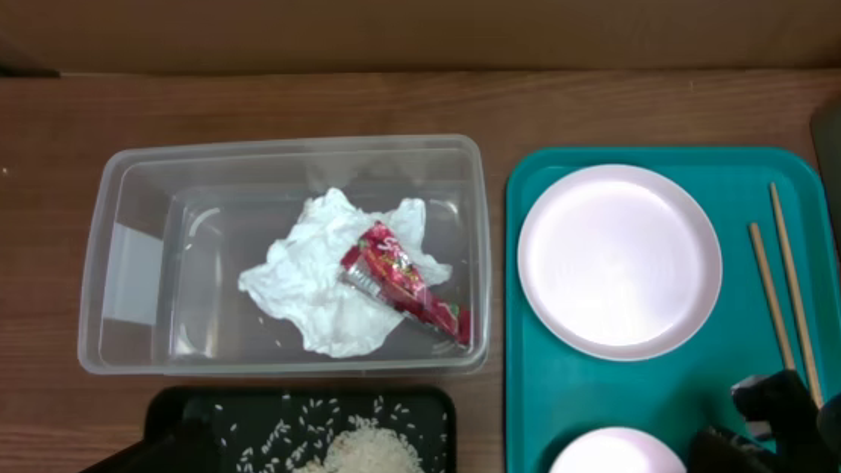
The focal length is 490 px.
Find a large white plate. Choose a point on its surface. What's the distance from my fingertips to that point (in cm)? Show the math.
Where the fingertips would meet: at (451, 443), depth ≈ 9.5 cm
Large white plate: at (622, 270), depth ≈ 47.1 cm
Ahead = object depth - fingertip depth = 47.1 - 9.5 = 37.6 cm
Right of the fingertips ≈ 15.9 cm
Down from the fingertips ≈ -3.3 cm
Straight-line distance = √(ahead² + right² + down²) = √(37.6² + 15.9² + (-3.3)²) = 41.0 cm
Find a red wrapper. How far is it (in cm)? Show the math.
Location: (382, 273)
Edge pixels: (356, 244), (446, 334)
Span in pixels = √((446 - 356)² + (334 - 244)²) = 127 px
True span ≈ 11.4 cm
Depth = focal length × true span / span in pixels = 490 × 11.4 / 127 = 44.0 cm
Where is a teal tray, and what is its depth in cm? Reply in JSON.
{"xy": [573, 394], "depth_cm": 44.9}
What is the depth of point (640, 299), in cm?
46.4
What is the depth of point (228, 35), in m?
0.49
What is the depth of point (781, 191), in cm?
48.3
